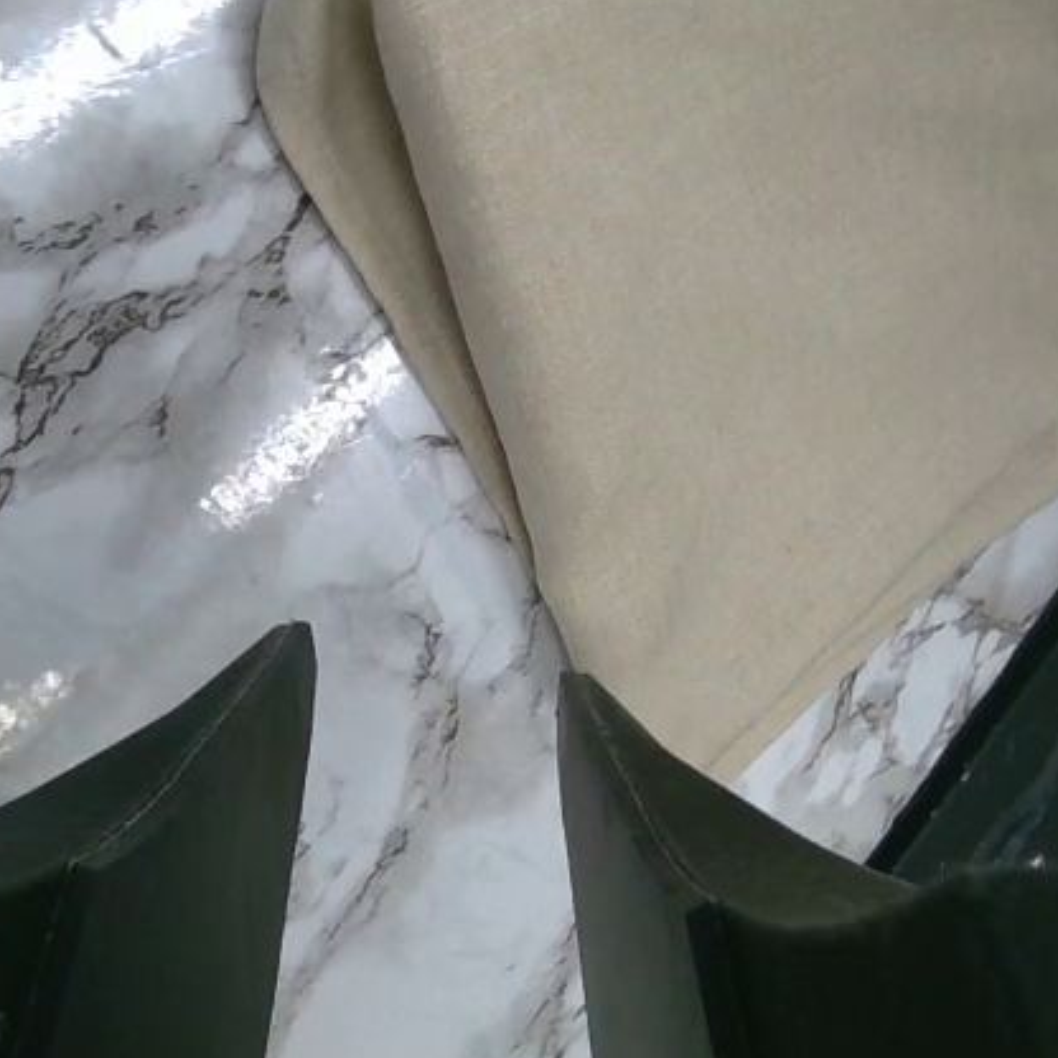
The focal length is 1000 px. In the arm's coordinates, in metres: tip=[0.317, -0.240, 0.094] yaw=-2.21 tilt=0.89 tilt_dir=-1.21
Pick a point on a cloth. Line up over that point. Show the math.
Cloth: pixel (723, 232)
Going straight down, the gripper lands at: (244, 610)
Offset right in the image ≈ 0.120 m
Offset up in the image ≈ 0.084 m
Image right, in the arm's axes = (cos(yaw), sin(yaw)) = (cos(-2.21), sin(-2.21)) = (-0.597, -0.803)
Image up, in the arm's axes = (-sin(yaw), cos(yaw)) = (0.803, -0.597)
Move = offset right × image right + offset up × image up = 0.120 × (-0.597, -0.803) + 0.084 × (0.803, -0.597) = (-0.004, -0.147) m
Target = tip + move = (0.317, -0.240) + (-0.004, -0.147) = (0.313, -0.387) m
Distance to move = √((-0.004)² + (-0.147)²) = 0.147 m
Lined up before the move (within 0.02 m)? 0.147 ≥ 0.02, so no
